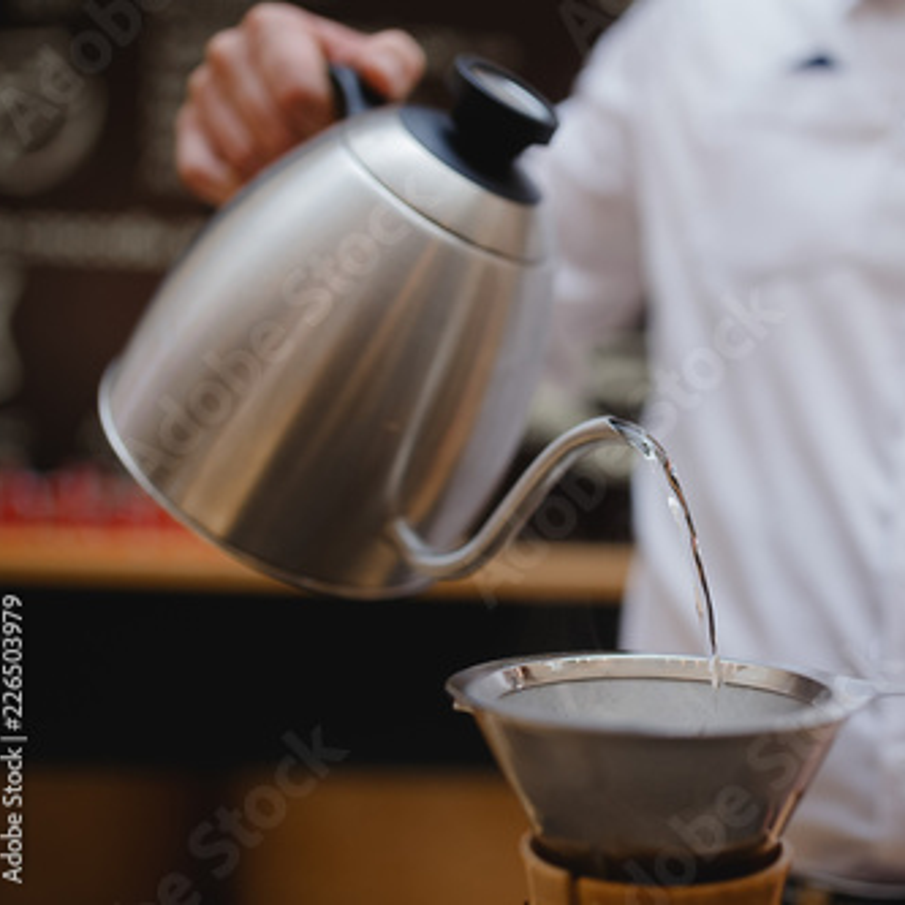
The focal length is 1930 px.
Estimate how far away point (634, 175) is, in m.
1.09
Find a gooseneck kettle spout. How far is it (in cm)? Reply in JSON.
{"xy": [512, 504], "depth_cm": 64.6}
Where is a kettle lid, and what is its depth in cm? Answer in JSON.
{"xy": [466, 156], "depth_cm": 67.7}
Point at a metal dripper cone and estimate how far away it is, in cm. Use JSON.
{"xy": [656, 759], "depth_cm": 56.1}
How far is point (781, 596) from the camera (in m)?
0.95
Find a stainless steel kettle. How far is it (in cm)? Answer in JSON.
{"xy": [354, 351], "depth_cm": 65.7}
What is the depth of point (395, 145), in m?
0.67
